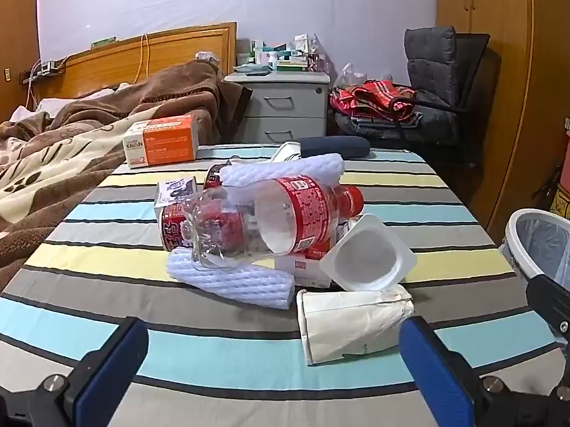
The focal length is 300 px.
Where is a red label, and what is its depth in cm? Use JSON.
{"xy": [308, 202], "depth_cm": 21.3}
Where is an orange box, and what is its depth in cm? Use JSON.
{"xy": [161, 141], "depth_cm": 47.3}
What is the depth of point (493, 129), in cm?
80.5
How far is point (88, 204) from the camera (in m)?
0.392
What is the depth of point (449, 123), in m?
0.832
